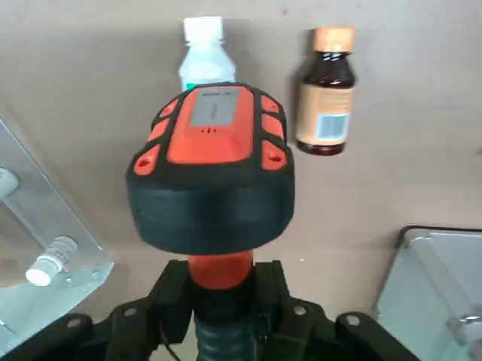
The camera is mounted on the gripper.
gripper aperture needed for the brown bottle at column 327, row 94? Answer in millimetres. Approximately 44 millimetres
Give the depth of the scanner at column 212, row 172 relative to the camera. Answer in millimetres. Approximately 85 millimetres
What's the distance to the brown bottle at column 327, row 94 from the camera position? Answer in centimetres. Approximately 22.4 centimetres
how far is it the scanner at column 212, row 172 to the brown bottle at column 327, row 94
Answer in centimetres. Approximately 17.0 centimetres
